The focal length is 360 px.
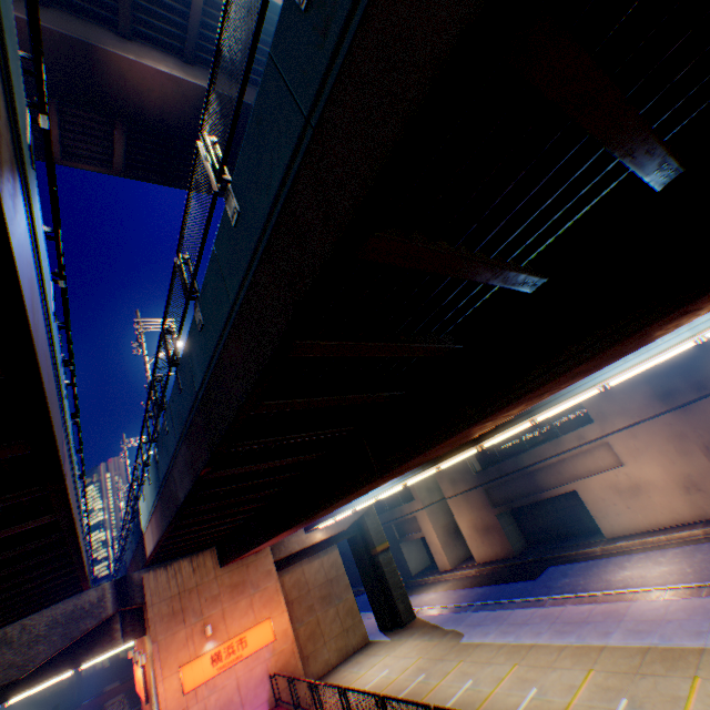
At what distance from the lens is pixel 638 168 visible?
11.8ft

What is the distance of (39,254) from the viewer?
3.52 meters

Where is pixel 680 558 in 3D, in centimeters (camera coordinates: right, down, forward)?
(1562, 977, 1703)

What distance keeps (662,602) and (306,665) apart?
18912mm

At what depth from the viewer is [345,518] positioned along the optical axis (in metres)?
24.8

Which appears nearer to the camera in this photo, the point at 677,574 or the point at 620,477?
the point at 677,574

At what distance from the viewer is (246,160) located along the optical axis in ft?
14.9

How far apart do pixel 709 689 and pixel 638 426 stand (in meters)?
15.8

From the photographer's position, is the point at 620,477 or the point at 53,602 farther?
the point at 620,477

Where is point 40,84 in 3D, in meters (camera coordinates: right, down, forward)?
(-3.07, -2.64, 3.46)

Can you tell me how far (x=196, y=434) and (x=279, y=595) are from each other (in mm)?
17105

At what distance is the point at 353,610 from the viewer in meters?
24.2

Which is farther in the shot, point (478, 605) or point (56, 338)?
point (478, 605)

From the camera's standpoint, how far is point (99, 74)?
11945 mm

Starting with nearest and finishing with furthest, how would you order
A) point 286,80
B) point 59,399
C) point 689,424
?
point 286,80 → point 59,399 → point 689,424

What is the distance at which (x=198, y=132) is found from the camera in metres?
14.6

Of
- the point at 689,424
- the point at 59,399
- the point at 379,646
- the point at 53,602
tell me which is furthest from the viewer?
the point at 379,646

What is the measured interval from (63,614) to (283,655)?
10.5m

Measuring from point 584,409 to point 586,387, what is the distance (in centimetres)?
1861

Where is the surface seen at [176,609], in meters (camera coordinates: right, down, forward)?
(-8.79, 12.57, 17.53)

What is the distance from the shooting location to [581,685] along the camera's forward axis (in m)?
11.2

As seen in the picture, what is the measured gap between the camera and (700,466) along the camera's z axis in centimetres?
1972

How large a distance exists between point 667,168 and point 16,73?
594cm
